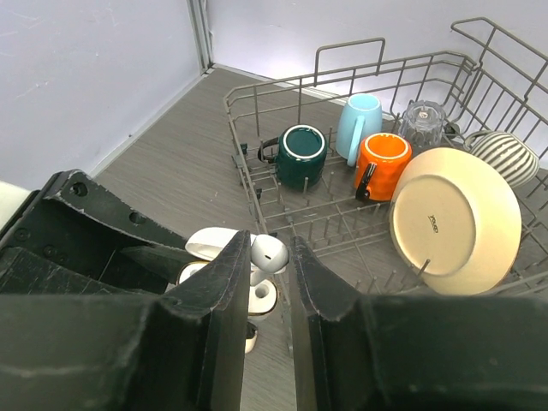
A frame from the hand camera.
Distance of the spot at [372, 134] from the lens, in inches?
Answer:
22.1 in
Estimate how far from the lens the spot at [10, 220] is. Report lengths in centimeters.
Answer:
16.3 cm
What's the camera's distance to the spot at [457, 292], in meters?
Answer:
0.421 m
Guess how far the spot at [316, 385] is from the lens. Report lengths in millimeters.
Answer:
57 mm
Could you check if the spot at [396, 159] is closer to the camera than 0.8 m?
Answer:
yep
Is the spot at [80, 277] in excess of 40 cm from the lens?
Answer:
nope
